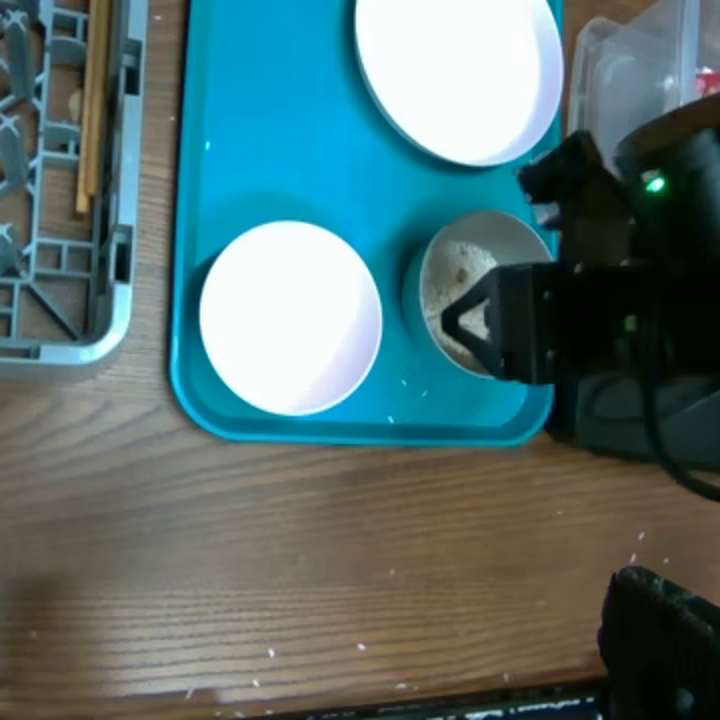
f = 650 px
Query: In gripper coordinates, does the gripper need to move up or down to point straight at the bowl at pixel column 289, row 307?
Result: down
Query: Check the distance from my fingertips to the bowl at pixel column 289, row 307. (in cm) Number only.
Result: 34.3
